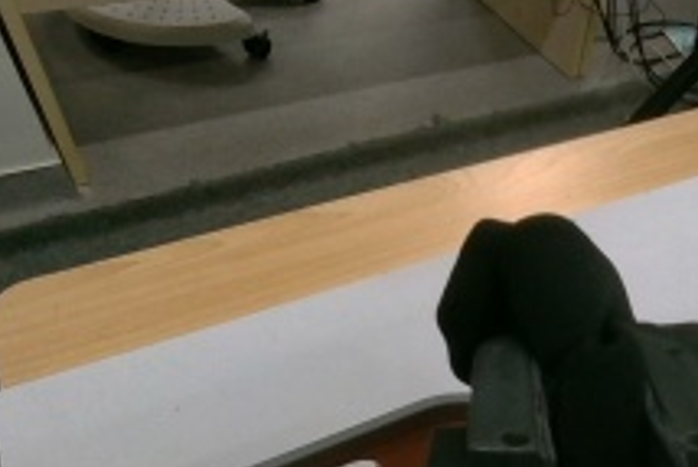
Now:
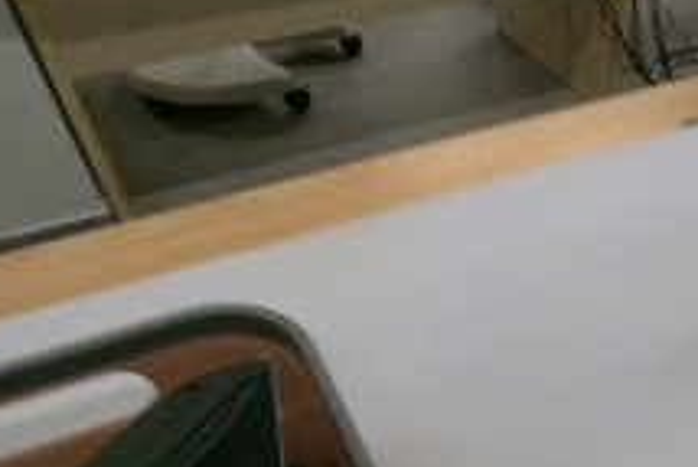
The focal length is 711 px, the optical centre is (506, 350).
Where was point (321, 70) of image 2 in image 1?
[278, 14]
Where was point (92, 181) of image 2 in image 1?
[45, 131]
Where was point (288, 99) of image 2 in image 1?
[247, 45]
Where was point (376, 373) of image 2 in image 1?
hidden
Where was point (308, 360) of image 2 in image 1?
hidden
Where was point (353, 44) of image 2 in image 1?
out of view
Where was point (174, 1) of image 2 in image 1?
out of view
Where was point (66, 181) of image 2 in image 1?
[14, 127]
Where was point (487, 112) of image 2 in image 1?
[457, 75]
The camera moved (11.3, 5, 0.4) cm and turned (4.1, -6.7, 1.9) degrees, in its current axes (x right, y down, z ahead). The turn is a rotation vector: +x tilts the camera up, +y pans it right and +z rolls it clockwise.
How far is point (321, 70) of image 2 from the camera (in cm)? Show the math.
Same point in image 1: (278, 14)
Lens distortion: small
Corrected for the turn = (278, 14) rotated by (-4.1, 6.7, -1.9) degrees = (363, 89)
Shift in x = 363 - 321 = 42 px
Pixels from centre = 363 - 506 = -143 px
Depth = (focal length × move right - pixels from centre × move ahead) / shift = (711 × 11.3 - (-143) × 0.4) / 42 = (8034.3 - (-57.2)) / 42 = 8091.5 / 42 = 192.7 cm
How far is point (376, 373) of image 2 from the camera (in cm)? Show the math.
Same point in image 1: hidden, so can't triangulate
Depth by eye ≈ 34.9 cm
